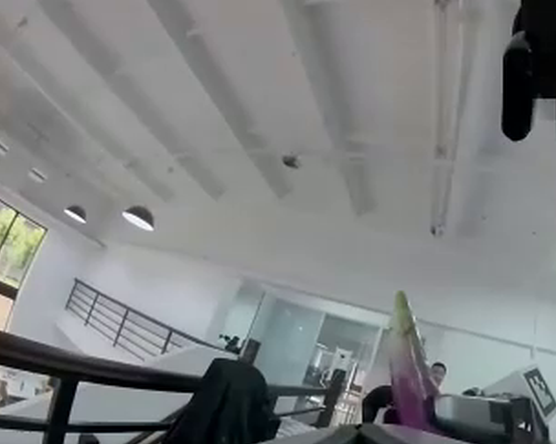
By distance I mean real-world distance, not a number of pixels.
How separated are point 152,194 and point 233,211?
74.74 inches

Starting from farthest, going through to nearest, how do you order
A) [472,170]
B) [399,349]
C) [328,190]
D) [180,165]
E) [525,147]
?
[180,165]
[328,190]
[472,170]
[525,147]
[399,349]

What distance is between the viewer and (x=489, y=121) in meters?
1.916

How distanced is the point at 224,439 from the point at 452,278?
131.22 inches

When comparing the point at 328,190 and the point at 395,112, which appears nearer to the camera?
the point at 395,112

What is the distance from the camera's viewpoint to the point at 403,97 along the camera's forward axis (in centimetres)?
237.7

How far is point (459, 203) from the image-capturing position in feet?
8.802

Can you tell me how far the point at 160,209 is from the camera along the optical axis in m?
6.721

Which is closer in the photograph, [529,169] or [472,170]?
[529,169]

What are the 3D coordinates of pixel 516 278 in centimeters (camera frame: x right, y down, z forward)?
(296.4, 58.2, 259.7)

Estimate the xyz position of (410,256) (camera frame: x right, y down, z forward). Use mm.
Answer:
(1791, 428, 3477)

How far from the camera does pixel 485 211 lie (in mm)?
2657

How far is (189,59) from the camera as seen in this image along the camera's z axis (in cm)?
309.8

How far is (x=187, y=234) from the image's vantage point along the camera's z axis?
5.762m

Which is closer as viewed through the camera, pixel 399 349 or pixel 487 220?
pixel 399 349

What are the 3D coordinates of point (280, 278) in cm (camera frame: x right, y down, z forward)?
(2.4, 86.4, 427.9)

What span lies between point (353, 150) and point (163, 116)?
283.9 cm

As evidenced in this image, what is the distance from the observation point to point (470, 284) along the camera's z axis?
9.412 ft

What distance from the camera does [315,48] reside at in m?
2.396

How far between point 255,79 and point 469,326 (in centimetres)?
381.8

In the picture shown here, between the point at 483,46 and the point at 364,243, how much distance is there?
2.924 meters

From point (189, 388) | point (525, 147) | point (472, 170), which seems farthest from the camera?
point (472, 170)

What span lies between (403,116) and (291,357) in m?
4.474
